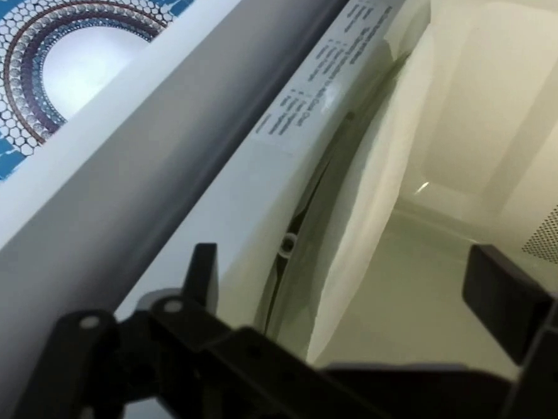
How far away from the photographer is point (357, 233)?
0.372 meters

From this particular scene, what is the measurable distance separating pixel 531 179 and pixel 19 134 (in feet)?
1.783

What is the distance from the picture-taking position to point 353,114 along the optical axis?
0.249 meters

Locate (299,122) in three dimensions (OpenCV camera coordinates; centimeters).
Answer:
(0.9, -4.1, 21.8)

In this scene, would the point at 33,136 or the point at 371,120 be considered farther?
the point at 33,136

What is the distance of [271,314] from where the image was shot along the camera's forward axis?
25.1cm

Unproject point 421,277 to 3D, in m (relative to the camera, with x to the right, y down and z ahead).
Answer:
(0.155, 0.074, 0.514)

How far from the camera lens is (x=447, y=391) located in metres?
0.090

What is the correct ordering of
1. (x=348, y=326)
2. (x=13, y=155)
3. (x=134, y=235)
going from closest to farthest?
(x=134, y=235)
(x=348, y=326)
(x=13, y=155)

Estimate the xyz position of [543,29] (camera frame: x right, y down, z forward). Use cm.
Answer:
(18.1, -12.4, 32.8)

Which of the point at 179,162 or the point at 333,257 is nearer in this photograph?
the point at 179,162

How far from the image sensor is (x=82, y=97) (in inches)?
22.76

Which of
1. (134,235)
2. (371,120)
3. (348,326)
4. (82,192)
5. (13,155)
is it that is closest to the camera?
(82,192)

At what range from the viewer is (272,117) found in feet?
0.721

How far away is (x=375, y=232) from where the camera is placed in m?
0.406

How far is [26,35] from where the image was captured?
0.574m

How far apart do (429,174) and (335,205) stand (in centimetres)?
28.4

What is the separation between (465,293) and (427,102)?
0.973 ft

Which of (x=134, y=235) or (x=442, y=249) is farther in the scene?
(x=442, y=249)

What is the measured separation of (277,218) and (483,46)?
9.89 inches

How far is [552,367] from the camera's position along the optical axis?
0.293 ft

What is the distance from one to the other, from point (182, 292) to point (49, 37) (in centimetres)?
59.4

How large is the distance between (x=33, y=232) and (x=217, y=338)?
0.079m
